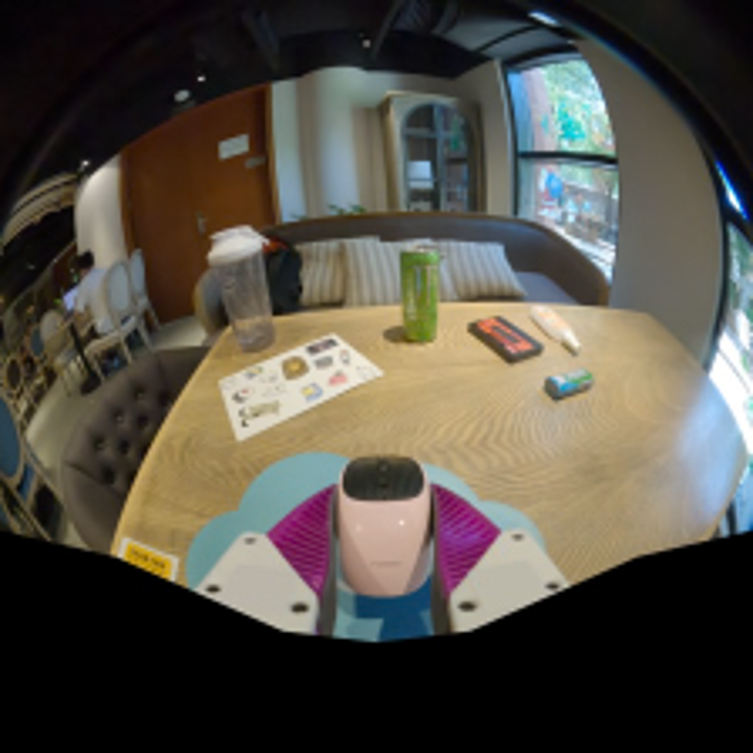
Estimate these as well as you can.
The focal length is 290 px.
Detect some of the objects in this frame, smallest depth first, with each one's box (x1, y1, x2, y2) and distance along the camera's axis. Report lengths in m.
1. light blue mat: [185, 454, 545, 642], 0.277 m
2. blue and green battery: [545, 370, 592, 400], 0.340 m
3. clear plastic shaker bottle: [208, 229, 276, 353], 0.386 m
4. sticker sheet: [219, 333, 383, 440], 0.391 m
5. green bottle: [400, 245, 440, 343], 0.399 m
6. black and red box: [467, 316, 545, 363], 0.455 m
7. white tube: [531, 306, 582, 353], 0.483 m
8. striped pillow: [437, 239, 524, 303], 1.160 m
9. striped pillow: [343, 239, 457, 306], 1.176 m
10. striped pillow: [296, 239, 346, 306], 1.250 m
11. black backpack: [266, 239, 303, 316], 1.250 m

